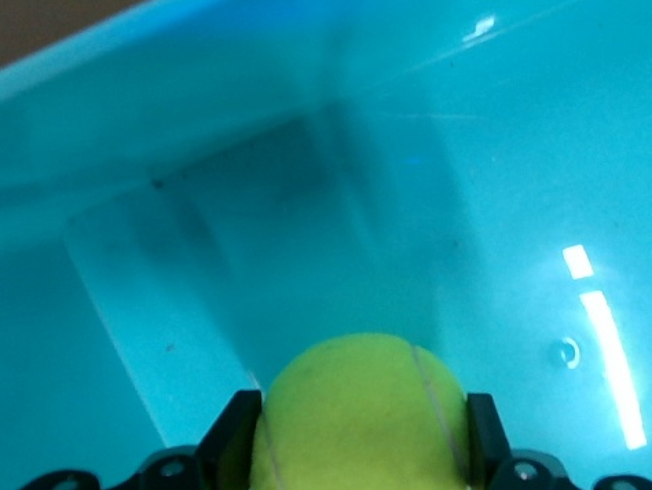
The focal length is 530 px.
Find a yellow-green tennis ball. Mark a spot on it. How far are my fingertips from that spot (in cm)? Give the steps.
Where the fingertips would meet: pixel (367, 419), depth ≈ 16.4 cm
Yellow-green tennis ball: pixel (359, 445), depth ≈ 13.2 cm
Ahead = object depth − fingertip depth = 13.2 − 16.4 = -3.2 cm
Right of the fingertips ≈ 0.0 cm
Down from the fingertips ≈ -0.5 cm
Distance = √(ahead² + right² + down²) = √((-3.2)² + 0.0² + (-0.5)²) = 3.2 cm
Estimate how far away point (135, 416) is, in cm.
19.2
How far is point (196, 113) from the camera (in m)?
0.134
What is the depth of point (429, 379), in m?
0.145
